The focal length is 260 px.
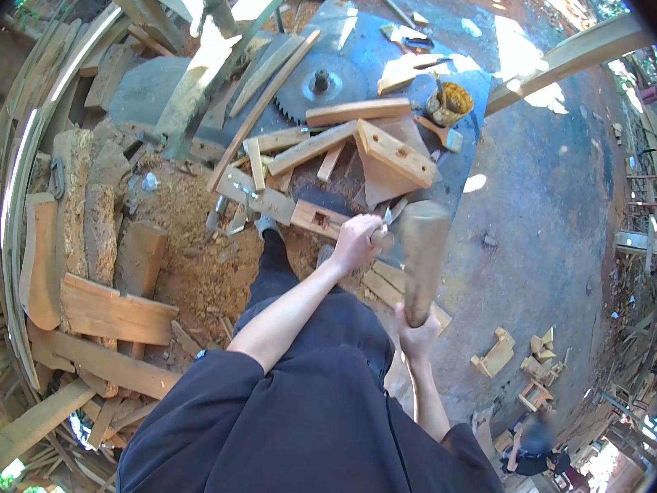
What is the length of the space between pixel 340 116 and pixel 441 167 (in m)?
0.333

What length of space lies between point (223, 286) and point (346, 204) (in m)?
1.035

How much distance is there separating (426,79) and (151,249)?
1.557m

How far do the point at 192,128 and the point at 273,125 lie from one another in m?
0.278

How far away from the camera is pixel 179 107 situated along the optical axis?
1.507ft

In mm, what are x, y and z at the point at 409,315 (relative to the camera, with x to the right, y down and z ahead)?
(148, 125, 445)

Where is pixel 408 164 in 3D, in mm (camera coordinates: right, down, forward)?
(201, -205, 605)

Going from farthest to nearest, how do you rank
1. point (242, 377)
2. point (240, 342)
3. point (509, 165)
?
point (509, 165)
point (240, 342)
point (242, 377)

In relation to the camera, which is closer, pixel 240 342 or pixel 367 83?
pixel 240 342

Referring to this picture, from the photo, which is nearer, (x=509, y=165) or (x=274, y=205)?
(x=274, y=205)

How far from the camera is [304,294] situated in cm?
45.5

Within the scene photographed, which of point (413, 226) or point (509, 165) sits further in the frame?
point (509, 165)

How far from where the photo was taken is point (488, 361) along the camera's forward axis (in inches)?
53.97

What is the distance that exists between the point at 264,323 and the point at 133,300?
4.230 ft

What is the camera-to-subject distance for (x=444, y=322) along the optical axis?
143.8cm

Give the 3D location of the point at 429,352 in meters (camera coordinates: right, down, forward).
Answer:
(0.197, 0.203, 0.445)

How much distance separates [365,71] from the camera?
2.212 ft

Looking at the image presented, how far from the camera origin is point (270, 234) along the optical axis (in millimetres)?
1309

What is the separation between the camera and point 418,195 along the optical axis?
0.700 m

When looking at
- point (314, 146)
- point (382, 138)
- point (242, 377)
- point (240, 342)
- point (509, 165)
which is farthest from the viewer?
point (509, 165)

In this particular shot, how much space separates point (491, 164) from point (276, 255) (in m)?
1.473

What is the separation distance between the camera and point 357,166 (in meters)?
0.705

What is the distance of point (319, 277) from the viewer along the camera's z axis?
0.488m
